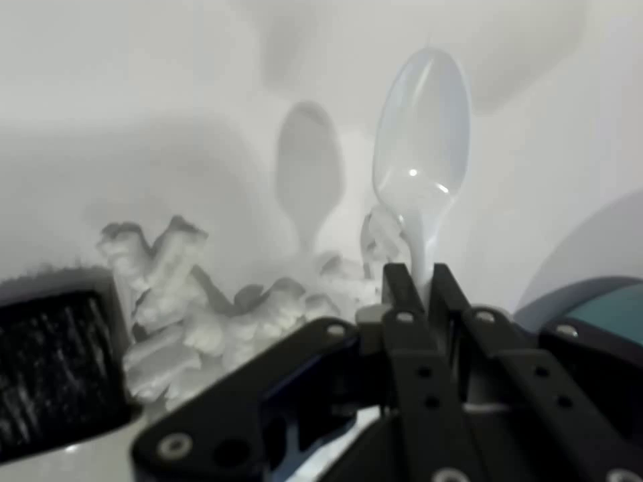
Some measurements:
Please report the distance between the lens and the point at (x=526, y=35). Round it.
Answer: The point at (x=526, y=35) sits about 21 centimetres away.
What's the straight distance from the point at (x=115, y=23) over to the white spoon at (x=427, y=128)? Round it.
Answer: 12 centimetres
Checking: how far is the white spoon at (x=427, y=128) from my camera right now? Round it.
Answer: Looks like 16 centimetres.
Compute the depth of the point at (x=115, y=23) in camera coordinates. Round it.
Answer: 18 centimetres from the camera.
Which one's nearer, the point at (x=147, y=229) or the point at (x=443, y=144)?
Answer: The point at (x=443, y=144), by the look of it.
depth from camera for the point at (x=67, y=74)
Round it.
Answer: Estimated at 18 centimetres.
camera to the point at (x=96, y=42) distance pls
Round it.
Answer: Looks like 18 centimetres.
